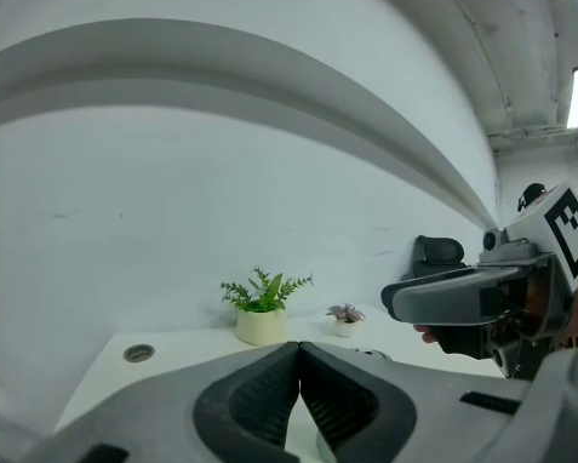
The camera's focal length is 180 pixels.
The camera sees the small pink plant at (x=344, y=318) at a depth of 408 millimeters.
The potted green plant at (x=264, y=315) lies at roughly 373 millimeters from the camera.
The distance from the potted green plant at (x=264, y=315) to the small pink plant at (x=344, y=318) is 198 millimeters.
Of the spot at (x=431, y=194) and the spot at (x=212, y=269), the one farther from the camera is the spot at (x=431, y=194).
